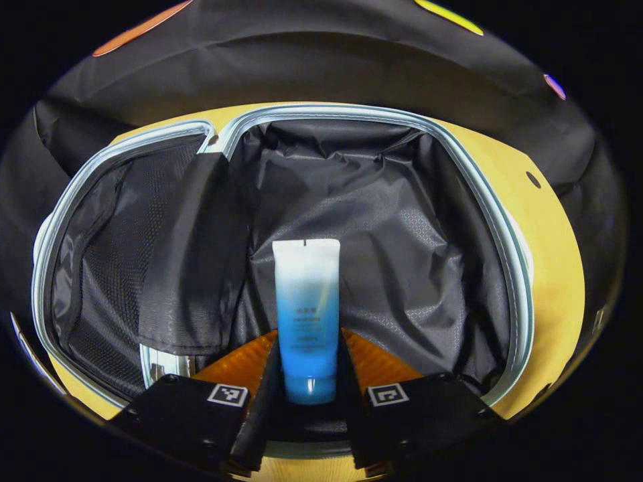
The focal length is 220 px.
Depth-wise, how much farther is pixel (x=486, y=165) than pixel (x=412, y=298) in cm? Approx. 9.2 centimeters
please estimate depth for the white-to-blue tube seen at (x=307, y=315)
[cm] Approx. 9.8 centimeters
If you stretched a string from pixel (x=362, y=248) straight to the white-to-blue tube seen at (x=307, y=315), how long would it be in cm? Approx. 9.3 centimeters
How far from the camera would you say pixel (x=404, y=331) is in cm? Approx. 14.6 centimeters
